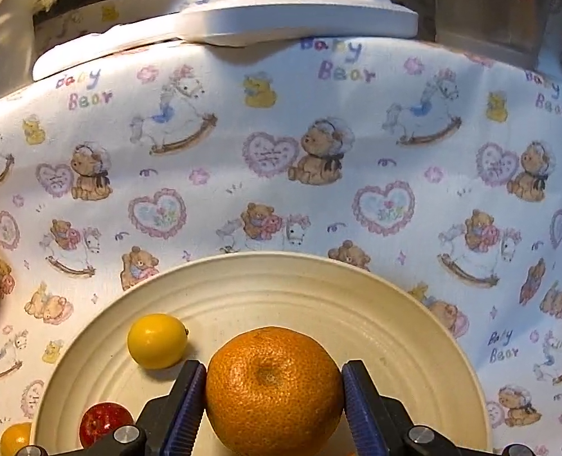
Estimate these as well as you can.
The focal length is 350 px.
distance from camera to the surface at 118,352	0.158 m
lens-to-surface at 228,188 distance	0.188 m
depth reading for the cream bowl at 444,349	0.141 m
deeper object, the orange at 273,393 vs the surface at 275,315	the surface at 275,315
the surface at 348,364 camera depth	0.105 m
camera-to-surface at 266,372 distance	0.100 m
true distance the orange at 273,393 to the cream bowl at 444,349	0.091 m
